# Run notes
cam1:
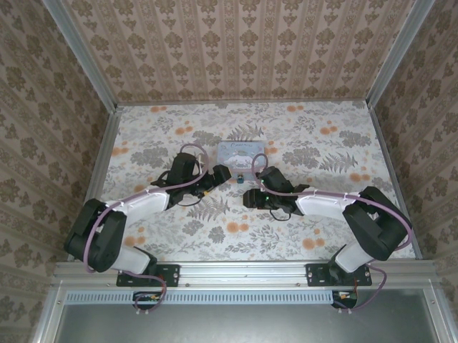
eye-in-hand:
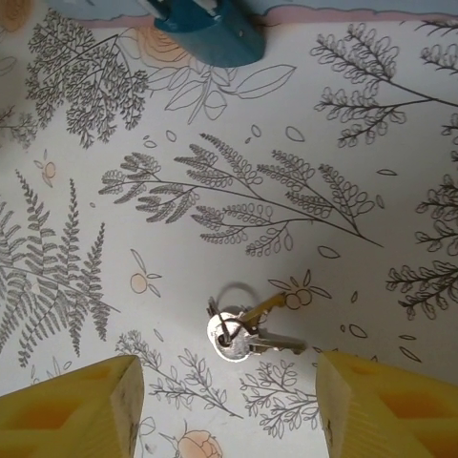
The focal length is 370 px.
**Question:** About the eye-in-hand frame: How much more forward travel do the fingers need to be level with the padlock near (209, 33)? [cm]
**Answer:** 4.5 centimeters

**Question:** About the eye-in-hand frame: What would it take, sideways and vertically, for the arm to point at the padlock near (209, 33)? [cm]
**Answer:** left: 0.5 centimeters, up: 7.7 centimeters

